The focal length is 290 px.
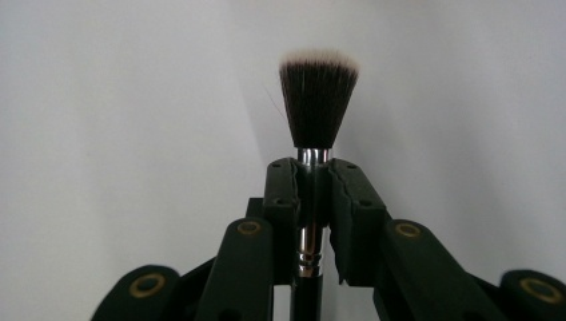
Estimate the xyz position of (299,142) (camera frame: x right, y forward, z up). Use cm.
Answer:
(0.5, 8.7, 0.5)

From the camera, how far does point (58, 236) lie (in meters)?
0.142

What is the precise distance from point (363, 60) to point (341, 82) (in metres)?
0.073

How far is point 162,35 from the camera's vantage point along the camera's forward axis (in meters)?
0.154

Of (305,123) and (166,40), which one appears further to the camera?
(166,40)

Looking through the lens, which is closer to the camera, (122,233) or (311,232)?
(311,232)

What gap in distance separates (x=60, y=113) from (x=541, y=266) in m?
0.244

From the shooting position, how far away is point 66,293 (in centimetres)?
13.8

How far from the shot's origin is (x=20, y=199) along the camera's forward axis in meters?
0.146

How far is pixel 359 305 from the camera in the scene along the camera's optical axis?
12.7 cm

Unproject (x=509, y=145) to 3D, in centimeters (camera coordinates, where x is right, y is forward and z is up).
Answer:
(10.7, 13.6, 0.7)

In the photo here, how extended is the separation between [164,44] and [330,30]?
87 millimetres

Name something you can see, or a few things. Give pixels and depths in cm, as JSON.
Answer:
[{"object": "makeup brush", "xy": [318, 106], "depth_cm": 8.3}]

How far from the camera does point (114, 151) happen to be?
5.77 inches

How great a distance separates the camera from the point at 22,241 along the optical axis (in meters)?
0.143

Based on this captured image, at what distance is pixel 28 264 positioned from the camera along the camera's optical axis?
5.56 inches

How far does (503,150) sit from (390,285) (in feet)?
0.372
